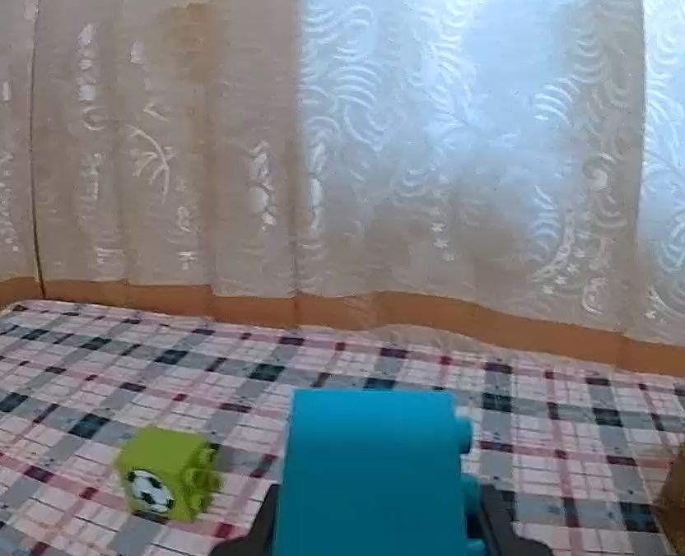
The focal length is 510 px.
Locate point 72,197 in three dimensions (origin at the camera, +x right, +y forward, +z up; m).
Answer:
(-0.273, 0.457, 0.092)

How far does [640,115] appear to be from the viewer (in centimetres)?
31.6

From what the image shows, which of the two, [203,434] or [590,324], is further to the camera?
[590,324]

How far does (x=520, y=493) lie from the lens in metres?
0.238

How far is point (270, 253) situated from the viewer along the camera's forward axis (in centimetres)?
42.6

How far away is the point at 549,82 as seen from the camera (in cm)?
33.4

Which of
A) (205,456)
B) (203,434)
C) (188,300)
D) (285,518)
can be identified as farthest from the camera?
(188,300)

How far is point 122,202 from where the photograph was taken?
1.471 feet

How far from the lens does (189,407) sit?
313 millimetres

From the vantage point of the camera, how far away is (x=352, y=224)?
1.342 ft

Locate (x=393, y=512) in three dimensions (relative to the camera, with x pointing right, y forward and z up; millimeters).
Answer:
(10, 89, -45)

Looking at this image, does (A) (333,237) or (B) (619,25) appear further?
(A) (333,237)

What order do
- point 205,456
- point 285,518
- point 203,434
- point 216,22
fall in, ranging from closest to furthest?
point 285,518, point 205,456, point 203,434, point 216,22

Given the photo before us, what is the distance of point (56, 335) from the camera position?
1.387ft

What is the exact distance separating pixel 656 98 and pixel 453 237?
0.206 m

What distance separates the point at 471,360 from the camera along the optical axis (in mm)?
394

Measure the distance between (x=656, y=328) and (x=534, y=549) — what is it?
0.371 m

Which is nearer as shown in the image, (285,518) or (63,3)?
(285,518)

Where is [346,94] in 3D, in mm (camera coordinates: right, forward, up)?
(1, 366, 141)

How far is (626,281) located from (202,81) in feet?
1.266

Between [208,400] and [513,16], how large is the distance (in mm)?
361

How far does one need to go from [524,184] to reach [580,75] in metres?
0.099

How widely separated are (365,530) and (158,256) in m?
0.420
